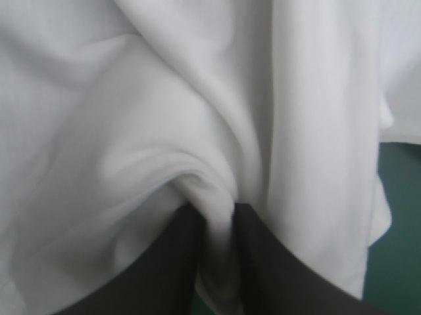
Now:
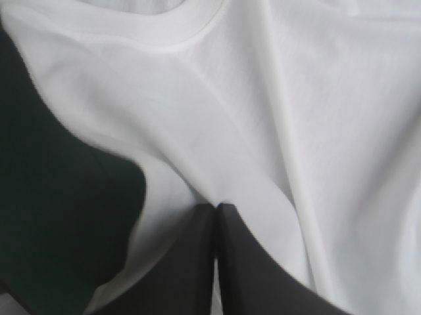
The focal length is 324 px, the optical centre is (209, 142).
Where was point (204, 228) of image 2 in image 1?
on the gripper
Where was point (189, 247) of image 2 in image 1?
on the gripper
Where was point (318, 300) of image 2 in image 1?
on the gripper
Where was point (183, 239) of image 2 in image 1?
on the gripper
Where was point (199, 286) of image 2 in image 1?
on the gripper
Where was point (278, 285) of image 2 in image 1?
on the gripper
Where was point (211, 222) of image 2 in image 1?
on the gripper
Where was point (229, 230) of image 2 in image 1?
on the gripper
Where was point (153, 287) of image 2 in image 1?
on the gripper
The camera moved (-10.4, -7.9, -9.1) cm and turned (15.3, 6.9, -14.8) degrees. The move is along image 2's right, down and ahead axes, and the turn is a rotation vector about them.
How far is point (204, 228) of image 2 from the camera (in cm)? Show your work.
In image 1: it moves with the camera, so can't triangulate
Depth by eye ≈ 9.9 cm
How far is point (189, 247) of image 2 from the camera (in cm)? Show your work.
In image 1: it moves with the camera, so can't triangulate
Depth by eye ≈ 8.7 cm
